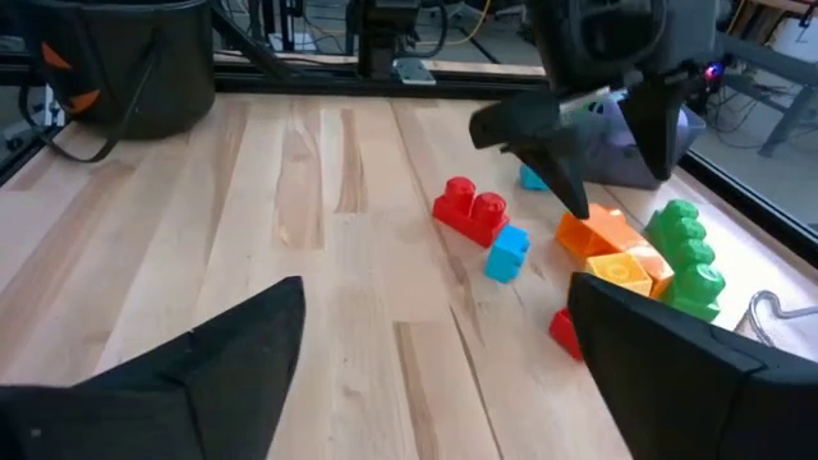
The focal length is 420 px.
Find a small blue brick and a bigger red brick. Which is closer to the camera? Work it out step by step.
Small blue brick: at (509, 249), depth ≈ 31.6 cm
Bigger red brick: at (467, 210), depth ≈ 37.2 cm
Compare the depths: 31.6 < 37.2
Answer: small blue brick
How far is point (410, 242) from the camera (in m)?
0.362
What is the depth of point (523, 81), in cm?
68.5
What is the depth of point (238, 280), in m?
0.306
